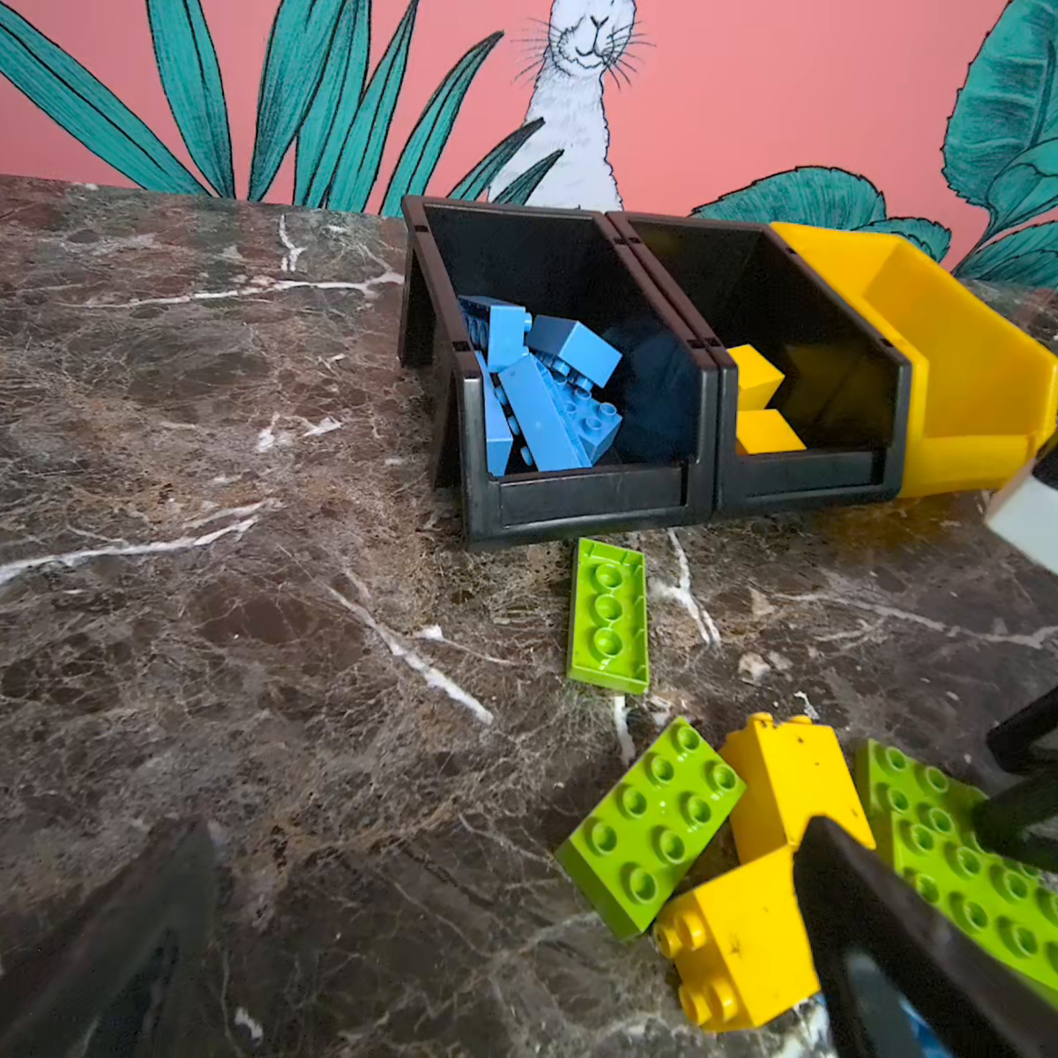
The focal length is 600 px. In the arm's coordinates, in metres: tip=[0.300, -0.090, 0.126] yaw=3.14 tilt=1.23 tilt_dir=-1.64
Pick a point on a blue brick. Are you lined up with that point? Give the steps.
Blue brick: pixel (564, 339)
Going straight down, the gripper lands at: (416, 976)
Gap right in the image: about 0.050 m
Gap up in the image: about 0.239 m
Image right, in the arm's axes = (cos(yaw), sin(yaw)) = (cos(3.14), sin(3.14)) = (-1.000, 0.002)
Image up, in the arm's axes = (-sin(yaw), cos(yaw)) = (-0.002, -1.000)
Move = gap right * image right + gap up * image up = 0.050 * (-1.000, 0.002) + 0.239 * (-0.002, -1.000) = (-0.050, -0.239) m
Goal = tip + move = (0.300, -0.090) + (-0.050, -0.239) = (0.250, -0.329) m
Distance to move = sqrt((-0.050)^2 + (-0.239)^2) = 0.244 m
Lined up (within 0.02 m)? 0.244 >= 0.02, so no
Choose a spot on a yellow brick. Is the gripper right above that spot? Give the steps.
Yellow brick: pixel (758, 376)
Going straight down, the gripper lands at: (416, 976)
Gap right in the image: about 0.178 m
Gap up in the image: about 0.269 m
Image right, in the arm's axes = (cos(yaw), sin(yaw)) = (cos(3.14), sin(3.14)) = (-1.000, 0.002)
Image up, in the arm's axes = (-sin(yaw), cos(yaw)) = (-0.002, -1.000)
Move = gap right * image right + gap up * image up = 0.178 * (-1.000, 0.002) + 0.269 * (-0.002, -1.000) = (-0.179, -0.269) m
Goal = tip + move = (0.300, -0.090) + (-0.179, -0.269) = (0.121, -0.359) m
Distance to move = sqrt((-0.179)^2 + (-0.269)^2) = 0.323 m
Lined up (within 0.02 m)? 0.323 >= 0.02, so no
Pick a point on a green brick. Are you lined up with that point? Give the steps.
Green brick: pixel (629, 853)
Going straight down, the gripper lands at: (416, 976)
Gap right in the image: about 0.064 m
Gap up in the image: about 0.027 m
Image right, in the arm's axes = (cos(yaw), sin(yaw)) = (cos(3.14), sin(3.14)) = (-1.000, 0.002)
Image up, in the arm's axes = (-sin(yaw), cos(yaw)) = (-0.002, -1.000)
Move = gap right * image right + gap up * image up = 0.064 * (-1.000, 0.002) + 0.027 * (-0.002, -1.000) = (-0.064, -0.027) m
Goal = tip + move = (0.300, -0.090) + (-0.064, -0.027) = (0.236, -0.117) m
Distance to move = sqrt((-0.064)^2 + (-0.027)^2) = 0.069 m
Lined up (within 0.02 m)? 0.069 >= 0.02, so no
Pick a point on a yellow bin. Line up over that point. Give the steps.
Yellow bin: pixel (982, 380)
Going straight down, the gripper lands at: (416, 976)
Gap right in the image: about 0.329 m
Gap up in the image: about 0.283 m
Image right, in the arm's axes = (cos(yaw), sin(yaw)) = (cos(3.14), sin(3.14)) = (-1.000, 0.002)
Image up, in the arm's axes = (-sin(yaw), cos(yaw)) = (-0.002, -1.000)
Move = gap right * image right + gap up * image up = 0.329 * (-1.000, 0.002) + 0.283 * (-0.002, -1.000) = (-0.330, -0.282) m
Goal = tip + move = (0.300, -0.090) + (-0.330, -0.282) = (-0.030, -0.372) m
Distance to move = sqrt((-0.330)^2 + (-0.282)^2) = 0.434 m
Lined up to begin with (within 0.02 m)? 0.434 >= 0.02, so no
